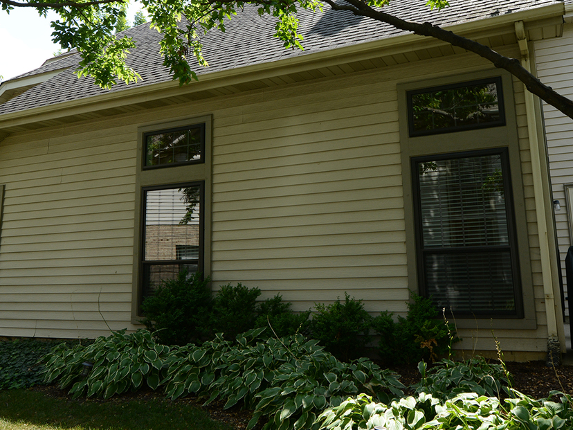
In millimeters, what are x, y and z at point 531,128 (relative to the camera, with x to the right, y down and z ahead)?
(2892, -1022, 5669)

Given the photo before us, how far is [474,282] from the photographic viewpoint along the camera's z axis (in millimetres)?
5936

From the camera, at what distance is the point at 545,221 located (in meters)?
5.56

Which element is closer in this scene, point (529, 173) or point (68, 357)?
point (529, 173)

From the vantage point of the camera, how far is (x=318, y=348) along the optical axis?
18.6 ft

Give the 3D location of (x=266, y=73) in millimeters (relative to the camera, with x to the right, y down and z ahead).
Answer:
(-273, -1994, 6923)

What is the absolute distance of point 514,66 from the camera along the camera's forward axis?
408 centimetres

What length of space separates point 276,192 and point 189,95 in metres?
2.14

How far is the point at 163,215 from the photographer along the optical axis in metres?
8.18

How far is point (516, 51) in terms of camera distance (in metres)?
5.88

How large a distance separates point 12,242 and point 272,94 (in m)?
5.85

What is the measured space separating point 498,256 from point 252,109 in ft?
13.1

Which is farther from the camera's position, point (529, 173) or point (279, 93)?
point (279, 93)

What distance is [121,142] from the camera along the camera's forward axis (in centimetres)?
868

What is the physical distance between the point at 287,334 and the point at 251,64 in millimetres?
3629

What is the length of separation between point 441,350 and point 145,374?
3328 millimetres

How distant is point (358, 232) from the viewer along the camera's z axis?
664 centimetres

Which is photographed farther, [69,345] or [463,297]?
[69,345]

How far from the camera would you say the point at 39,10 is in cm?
665

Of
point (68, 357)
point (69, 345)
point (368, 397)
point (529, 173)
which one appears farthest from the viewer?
point (69, 345)

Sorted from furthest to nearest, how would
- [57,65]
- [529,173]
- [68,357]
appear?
[57,65], [68,357], [529,173]

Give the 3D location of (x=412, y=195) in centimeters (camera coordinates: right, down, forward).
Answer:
(159, -26, 625)

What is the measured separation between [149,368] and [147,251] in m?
2.49
